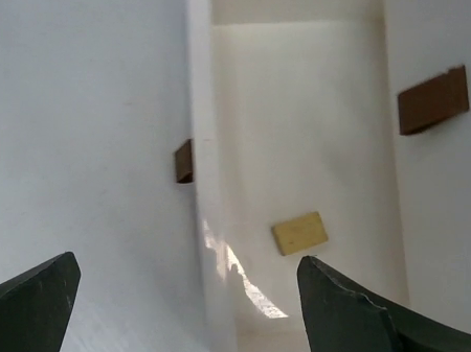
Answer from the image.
The gripper needs to line up with the small yellow tile; what side-to-side move does that take? [inches] Tell me briefly.
Answer:
Probably 2.8 inches right.
How much farther forward along the gripper's pointing direction is the small yellow tile than the fingertips? [inches] Tell me briefly.
Answer:
Roughly 3.4 inches ahead of the tips.
